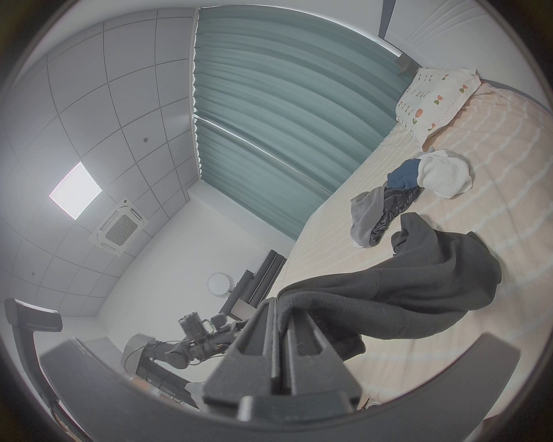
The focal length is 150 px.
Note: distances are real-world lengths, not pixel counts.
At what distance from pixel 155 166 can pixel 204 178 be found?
140.4cm

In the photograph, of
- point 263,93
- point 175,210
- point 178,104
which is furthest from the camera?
point 175,210

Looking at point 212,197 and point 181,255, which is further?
point 212,197

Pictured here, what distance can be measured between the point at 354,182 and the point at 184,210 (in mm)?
3598

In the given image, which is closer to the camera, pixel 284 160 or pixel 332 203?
pixel 332 203

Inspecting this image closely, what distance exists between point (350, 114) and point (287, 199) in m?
1.602

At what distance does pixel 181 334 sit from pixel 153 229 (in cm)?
226.7

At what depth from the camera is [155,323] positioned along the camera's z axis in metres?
2.153

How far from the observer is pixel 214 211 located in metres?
3.246

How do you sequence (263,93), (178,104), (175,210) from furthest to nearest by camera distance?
1. (175,210)
2. (178,104)
3. (263,93)

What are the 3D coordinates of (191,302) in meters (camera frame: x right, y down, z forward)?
(-1.738, 1.667, 2.576)

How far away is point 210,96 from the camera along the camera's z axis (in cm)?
162.2

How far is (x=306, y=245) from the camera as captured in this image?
4.492ft

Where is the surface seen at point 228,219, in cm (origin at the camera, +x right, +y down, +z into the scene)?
(-103.8, -3.2, 320.8)

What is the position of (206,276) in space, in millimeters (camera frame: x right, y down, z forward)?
(-1469, 1165, 2873)

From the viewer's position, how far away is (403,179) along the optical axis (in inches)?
15.52

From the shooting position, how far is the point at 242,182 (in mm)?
2759

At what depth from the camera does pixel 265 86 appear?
1.301m

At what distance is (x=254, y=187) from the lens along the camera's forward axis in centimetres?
270.1

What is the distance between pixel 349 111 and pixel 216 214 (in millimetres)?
3106

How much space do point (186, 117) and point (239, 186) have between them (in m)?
1.598

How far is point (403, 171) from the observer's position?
38.3 cm

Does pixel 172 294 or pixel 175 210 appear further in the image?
pixel 175 210
